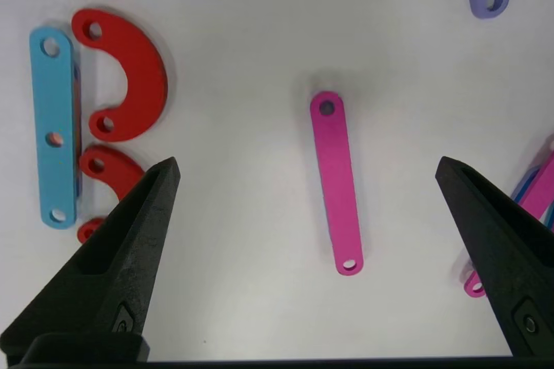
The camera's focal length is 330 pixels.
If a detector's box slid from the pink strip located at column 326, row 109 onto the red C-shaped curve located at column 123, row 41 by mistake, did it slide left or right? Left
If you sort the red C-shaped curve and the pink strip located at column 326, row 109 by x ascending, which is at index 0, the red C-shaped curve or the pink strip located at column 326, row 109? The red C-shaped curve
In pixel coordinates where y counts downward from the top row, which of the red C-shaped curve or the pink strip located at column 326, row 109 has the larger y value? The pink strip
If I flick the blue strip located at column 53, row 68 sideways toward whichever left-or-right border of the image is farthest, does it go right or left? Right
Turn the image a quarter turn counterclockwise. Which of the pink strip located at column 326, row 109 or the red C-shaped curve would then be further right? The pink strip
